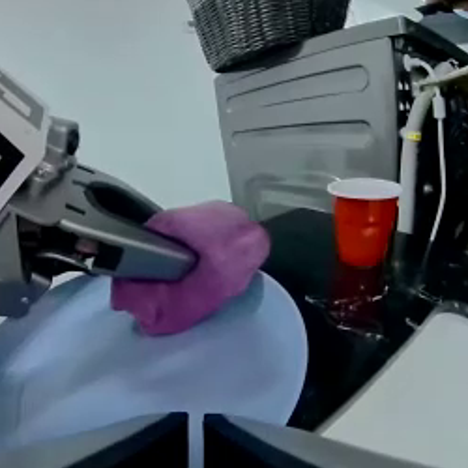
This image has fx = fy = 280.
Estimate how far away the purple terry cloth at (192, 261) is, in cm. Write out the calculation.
Physical span ≈ 12.4 cm
Edges: (144, 332), (232, 204)
Span in the image = √((232 - 144)² + (332 - 204)²) = 155 px
Distance = focal length · physical span / span in the image = 280 · 12.4 / 155 = 22.4 cm
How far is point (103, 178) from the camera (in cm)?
20.9
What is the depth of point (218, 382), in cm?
18.1
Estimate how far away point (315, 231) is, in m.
0.377
